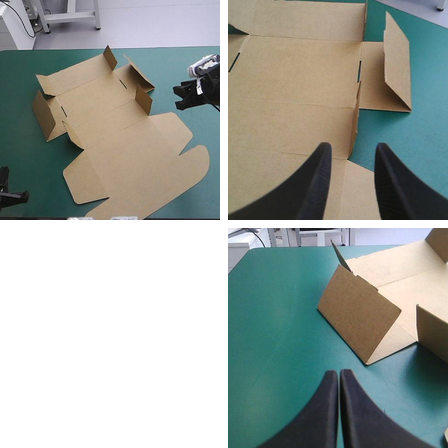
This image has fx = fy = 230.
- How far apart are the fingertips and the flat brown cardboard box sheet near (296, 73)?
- 381 mm
